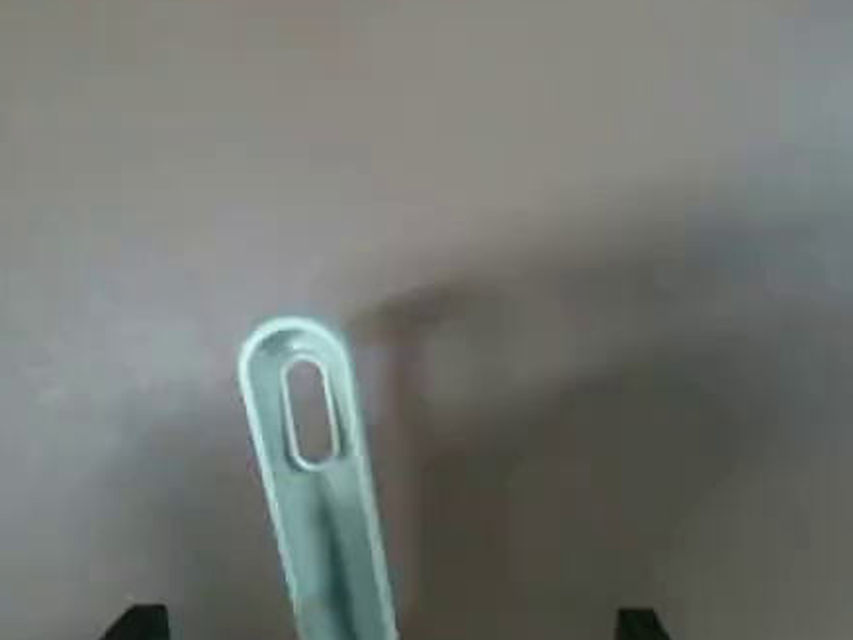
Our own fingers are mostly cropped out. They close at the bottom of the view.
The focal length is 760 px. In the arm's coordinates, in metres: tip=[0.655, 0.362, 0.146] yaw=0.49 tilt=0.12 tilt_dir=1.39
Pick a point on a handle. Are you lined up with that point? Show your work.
Handle: pixel (323, 509)
Going straight down, the gripper lands at: (396, 489)
Error right in the image ≈ -0.022 m
Error up in the image ≈ 0.007 m, ignoring height (the point only appears below the landing spot because of the viewpoint)
Image right, in the arm's axes = (cos(yaw), sin(yaw)) = (cos(0.49), sin(0.49)) = (0.882, 0.471)
Image up, in the arm's axes = (-sin(yaw), cos(yaw)) = (-0.471, 0.882)
Move = error right · image right + error up · image up = -0.022 · (0.882, 0.471) + 0.007 · (-0.471, 0.882) = (-0.023, -0.004) m
New position = tip + move = (0.655, 0.362) + (-0.023, -0.004) = (0.632, 0.358) m
Length of the move = √((-0.023)² + (-0.004)²) = 0.023 m
Lined up (within 0.02 m)? 0.023 ≥ 0.02, so no
